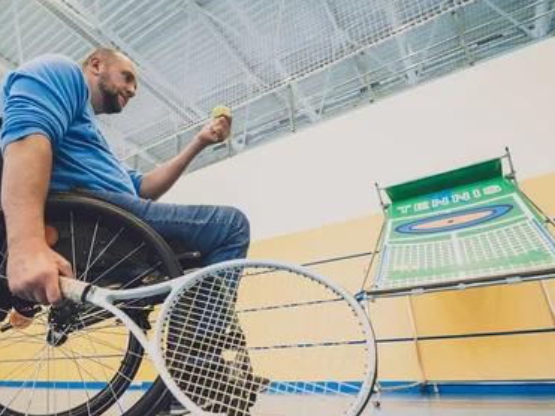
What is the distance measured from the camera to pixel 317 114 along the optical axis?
657cm

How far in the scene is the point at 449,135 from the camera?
285cm

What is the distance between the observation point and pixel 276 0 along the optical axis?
16.0ft

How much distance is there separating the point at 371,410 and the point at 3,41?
6.54m

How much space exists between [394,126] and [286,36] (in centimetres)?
297

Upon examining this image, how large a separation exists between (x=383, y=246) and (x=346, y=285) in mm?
676

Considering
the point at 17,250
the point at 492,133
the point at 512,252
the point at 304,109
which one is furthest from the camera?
the point at 304,109

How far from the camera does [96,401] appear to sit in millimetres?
978

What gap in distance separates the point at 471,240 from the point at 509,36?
18.6ft

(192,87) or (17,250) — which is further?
(192,87)

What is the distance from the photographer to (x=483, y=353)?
89.3 inches

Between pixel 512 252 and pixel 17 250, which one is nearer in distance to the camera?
pixel 17 250

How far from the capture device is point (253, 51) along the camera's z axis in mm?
5457

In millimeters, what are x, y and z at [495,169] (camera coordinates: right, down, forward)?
(1309, -229, 2351)

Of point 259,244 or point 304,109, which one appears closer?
point 259,244

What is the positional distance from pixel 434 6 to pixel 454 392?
4681 millimetres

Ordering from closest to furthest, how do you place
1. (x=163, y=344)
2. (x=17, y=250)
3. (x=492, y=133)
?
(x=17, y=250), (x=163, y=344), (x=492, y=133)

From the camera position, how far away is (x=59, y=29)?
4.97 m

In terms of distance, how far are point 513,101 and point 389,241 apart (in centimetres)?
144

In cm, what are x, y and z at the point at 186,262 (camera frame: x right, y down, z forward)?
(-26, 15, 98)

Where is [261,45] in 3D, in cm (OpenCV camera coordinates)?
(-26, -226, 511)

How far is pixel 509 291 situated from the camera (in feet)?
7.57

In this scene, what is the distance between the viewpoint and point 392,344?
2.49 m
